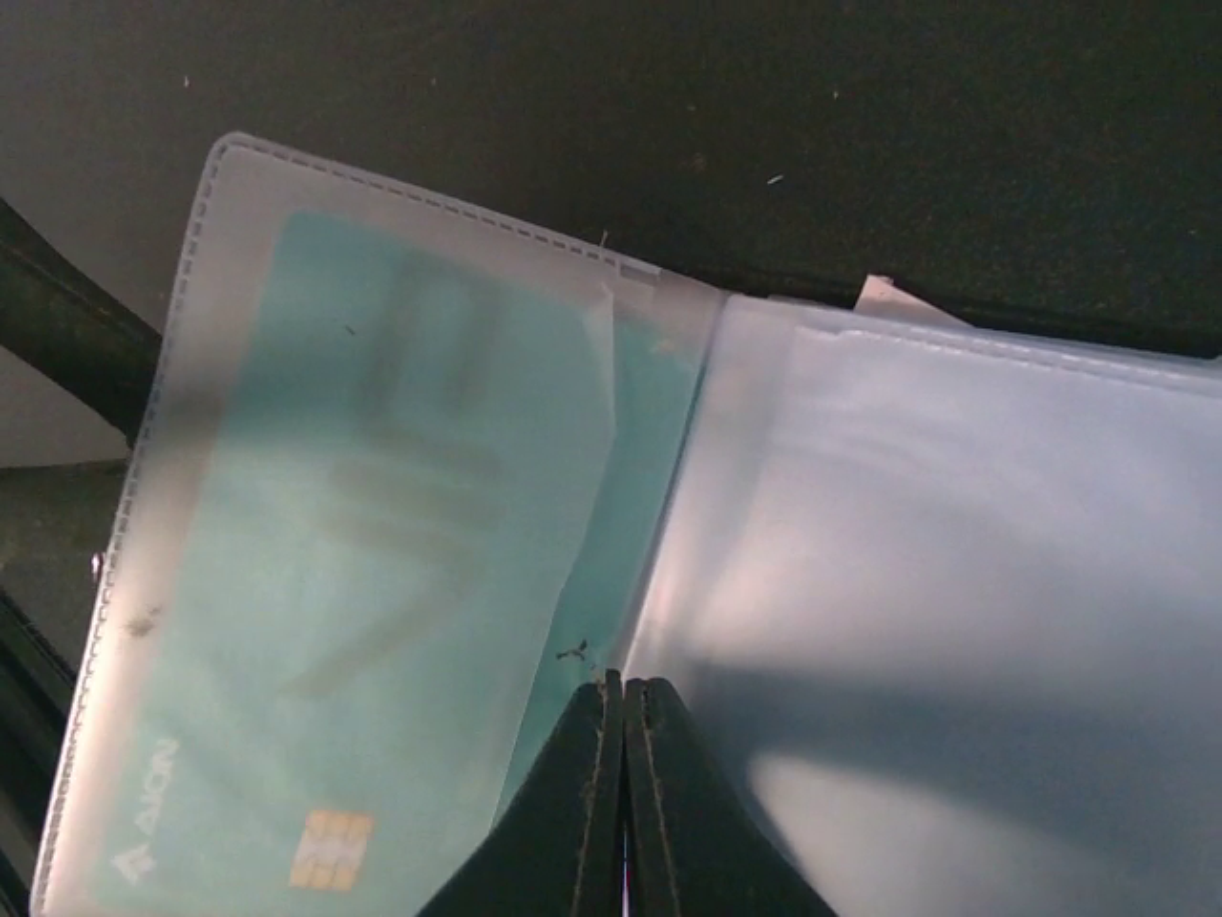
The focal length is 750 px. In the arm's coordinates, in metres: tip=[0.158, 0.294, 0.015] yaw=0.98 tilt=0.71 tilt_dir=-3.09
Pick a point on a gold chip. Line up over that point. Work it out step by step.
Gold chip: at (337, 843)
Spot straight below the gripper: (650, 709)
Offset right in the picture ≈ -0.029 m
Offset up in the picture ≈ -0.013 m
Picture right, in the arm's axes = (cos(yaw), sin(yaw)) = (cos(0.98), sin(0.98)) = (0.557, 0.830)
Picture up, in the arm's axes = (-sin(yaw), cos(yaw)) = (-0.830, 0.557)
Move = offset right · picture right + offset up · picture up = -0.029 · (0.557, 0.830) + (-0.013) · (-0.830, 0.557) = (-0.005, -0.031) m
Goal = tip + move = (0.158, 0.294) + (-0.005, -0.031) = (0.153, 0.263) m
Length of the move = √((-0.005)² + (-0.031)²) = 0.031 m
Lined up before moving (within 0.02 m)? 0.031 ≥ 0.02, so no
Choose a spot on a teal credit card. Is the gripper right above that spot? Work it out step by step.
Teal credit card: at (384, 553)
Spot straight below the gripper: (650, 709)
Offset right in the picture ≈ -0.021 m
Offset up in the picture ≈ 0.022 m
Picture right, in the arm's axes = (cos(yaw), sin(yaw)) = (cos(0.98), sin(0.98)) = (0.557, 0.830)
Picture up, in the arm's axes = (-sin(yaw), cos(yaw)) = (-0.830, 0.557)
Move = offset right · picture right + offset up · picture up = -0.021 · (0.557, 0.830) + 0.022 · (-0.830, 0.557) = (-0.030, -0.005) m
Goal = tip + move = (0.158, 0.294) + (-0.030, -0.005) = (0.128, 0.289) m
Length of the move = √((-0.030)² + (-0.005)²) = 0.030 m
Lined up (within 0.02 m)? 0.030 ≥ 0.02, so no
